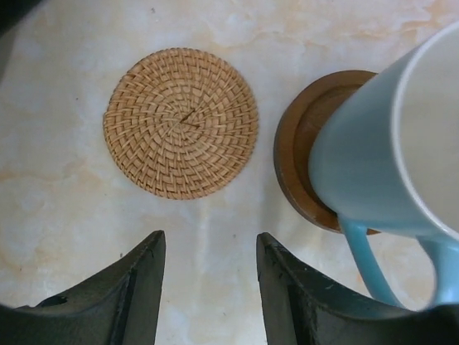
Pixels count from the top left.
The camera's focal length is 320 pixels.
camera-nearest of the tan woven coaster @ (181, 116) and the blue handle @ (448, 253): blue handle
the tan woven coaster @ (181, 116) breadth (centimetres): 9.6
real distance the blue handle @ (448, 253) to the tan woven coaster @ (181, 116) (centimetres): 15.7
